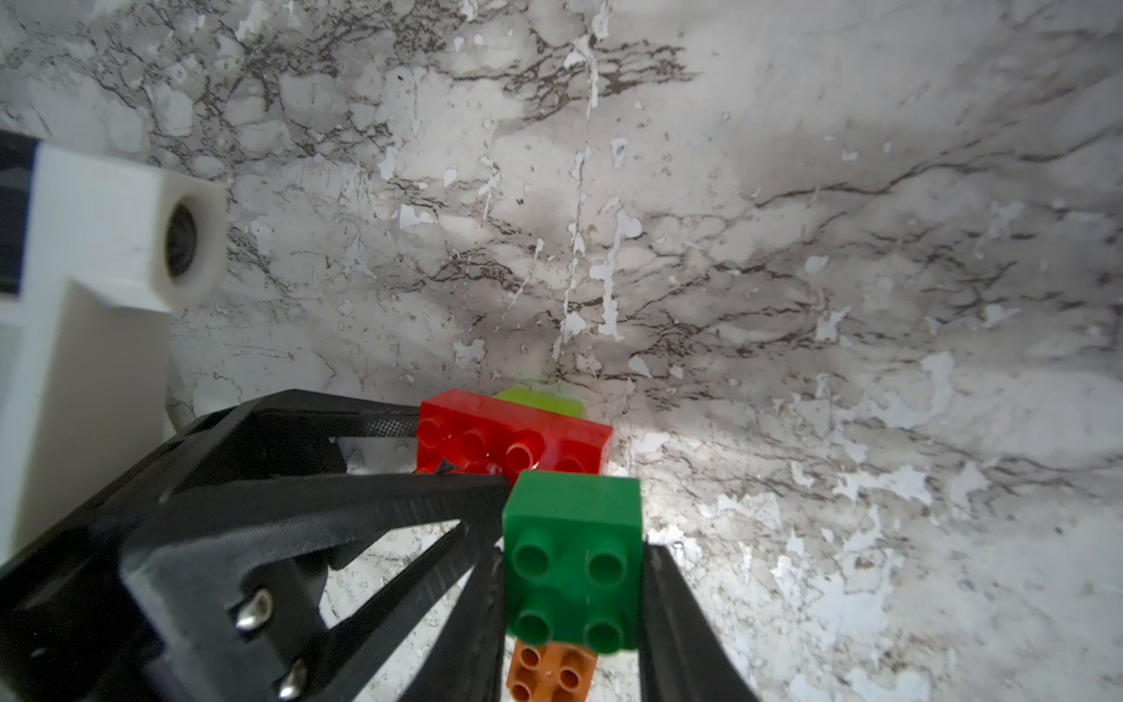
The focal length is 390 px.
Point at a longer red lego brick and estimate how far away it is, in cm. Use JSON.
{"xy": [489, 434], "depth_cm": 12.4}
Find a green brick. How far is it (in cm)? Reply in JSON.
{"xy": [571, 518], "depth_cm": 8.2}
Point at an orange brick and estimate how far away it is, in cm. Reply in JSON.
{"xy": [559, 666], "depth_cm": 13.0}
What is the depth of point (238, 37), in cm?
18.6
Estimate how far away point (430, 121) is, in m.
0.161
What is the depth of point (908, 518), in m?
0.127
